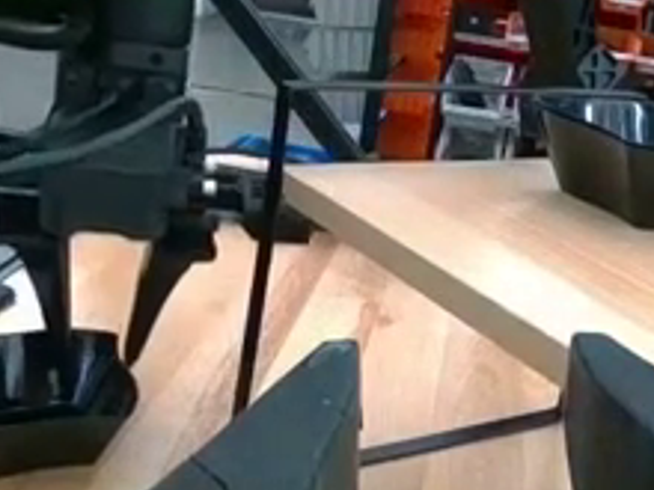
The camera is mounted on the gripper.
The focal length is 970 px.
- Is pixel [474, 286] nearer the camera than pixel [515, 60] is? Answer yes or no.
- Yes
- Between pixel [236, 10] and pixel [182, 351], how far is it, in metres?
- 0.31 m
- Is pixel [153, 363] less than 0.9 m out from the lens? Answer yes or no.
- Yes
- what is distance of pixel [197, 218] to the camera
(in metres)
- 0.44 m
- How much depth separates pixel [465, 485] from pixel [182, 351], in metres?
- 0.10 m
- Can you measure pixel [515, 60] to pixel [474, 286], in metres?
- 2.15 m
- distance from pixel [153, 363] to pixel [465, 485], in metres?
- 0.18 m
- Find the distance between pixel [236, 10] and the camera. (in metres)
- 0.74 m
